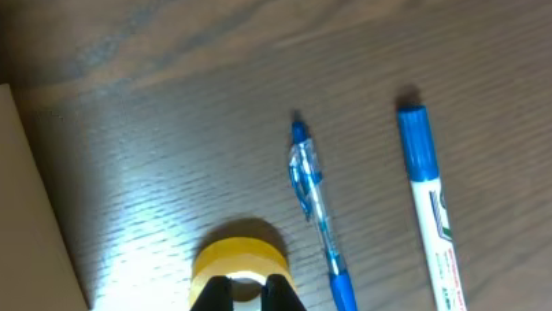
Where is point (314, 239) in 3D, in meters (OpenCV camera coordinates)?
(0.021, 0.046, 0.251)

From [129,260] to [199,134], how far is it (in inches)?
3.15

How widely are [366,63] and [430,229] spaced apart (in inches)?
3.75

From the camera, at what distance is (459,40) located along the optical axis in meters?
0.232

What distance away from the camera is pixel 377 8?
0.723 feet

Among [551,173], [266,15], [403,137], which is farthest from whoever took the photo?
[551,173]

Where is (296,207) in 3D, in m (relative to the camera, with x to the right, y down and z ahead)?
(0.011, 0.028, 0.244)

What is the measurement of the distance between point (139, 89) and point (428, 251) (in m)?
0.177

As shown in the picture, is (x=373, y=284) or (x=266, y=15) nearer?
(x=266, y=15)

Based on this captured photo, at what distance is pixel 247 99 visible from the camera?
22.3 centimetres

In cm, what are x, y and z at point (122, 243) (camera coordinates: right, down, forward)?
(-8.2, 4.7, 23.4)

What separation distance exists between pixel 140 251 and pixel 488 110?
202 millimetres

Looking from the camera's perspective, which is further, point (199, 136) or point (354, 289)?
point (354, 289)

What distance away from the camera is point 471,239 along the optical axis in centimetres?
26.7

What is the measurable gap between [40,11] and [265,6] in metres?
0.105

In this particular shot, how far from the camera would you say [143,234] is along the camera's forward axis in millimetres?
235

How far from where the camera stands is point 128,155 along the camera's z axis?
22.2cm

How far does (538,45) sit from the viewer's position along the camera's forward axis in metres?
0.239

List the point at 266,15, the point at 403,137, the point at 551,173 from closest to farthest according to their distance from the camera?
the point at 266,15 < the point at 403,137 < the point at 551,173

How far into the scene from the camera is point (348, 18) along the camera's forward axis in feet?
0.721

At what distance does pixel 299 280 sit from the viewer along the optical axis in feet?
0.843

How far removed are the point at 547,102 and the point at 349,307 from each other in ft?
0.512

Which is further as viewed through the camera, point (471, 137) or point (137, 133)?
point (471, 137)
